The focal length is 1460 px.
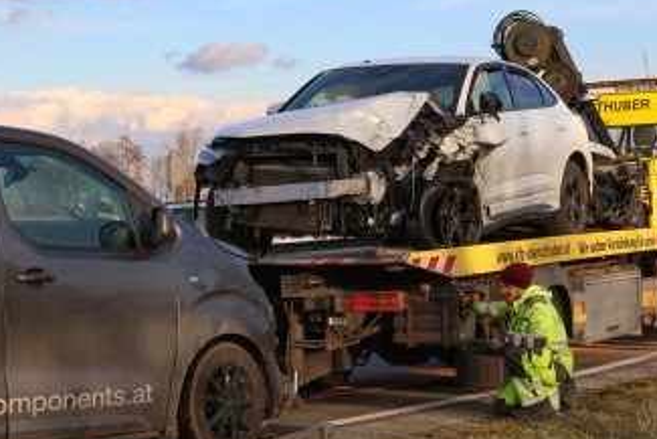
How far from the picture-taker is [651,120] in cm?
1550

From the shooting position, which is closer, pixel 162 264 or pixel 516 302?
pixel 162 264

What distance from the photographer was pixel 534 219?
12.5 metres

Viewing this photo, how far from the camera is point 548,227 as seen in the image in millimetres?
12753

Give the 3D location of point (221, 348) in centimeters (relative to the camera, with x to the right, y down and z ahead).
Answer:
(-59, 72, 815)

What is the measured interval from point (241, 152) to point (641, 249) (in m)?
5.39

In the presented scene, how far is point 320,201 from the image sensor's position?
1031 cm

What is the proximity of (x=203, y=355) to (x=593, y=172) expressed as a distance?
7061mm

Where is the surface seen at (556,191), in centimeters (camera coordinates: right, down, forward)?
(197, -25, 1251)

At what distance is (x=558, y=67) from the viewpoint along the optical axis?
1461cm

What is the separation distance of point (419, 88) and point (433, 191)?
1.09m

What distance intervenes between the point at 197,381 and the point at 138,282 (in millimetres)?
743

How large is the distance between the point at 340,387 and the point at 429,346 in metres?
1.29

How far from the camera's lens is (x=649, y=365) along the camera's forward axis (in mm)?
13552

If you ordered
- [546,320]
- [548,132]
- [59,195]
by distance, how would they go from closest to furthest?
[59,195] < [546,320] < [548,132]

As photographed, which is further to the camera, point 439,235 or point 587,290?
point 587,290

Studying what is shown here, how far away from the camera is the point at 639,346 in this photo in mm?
15442

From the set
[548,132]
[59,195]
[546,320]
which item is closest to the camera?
[59,195]

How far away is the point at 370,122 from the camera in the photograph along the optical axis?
1018cm

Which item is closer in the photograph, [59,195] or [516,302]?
[59,195]

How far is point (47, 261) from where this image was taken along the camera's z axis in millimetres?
7109

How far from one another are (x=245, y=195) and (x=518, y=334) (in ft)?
7.13

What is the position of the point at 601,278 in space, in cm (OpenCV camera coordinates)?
(253, 54, 1336)
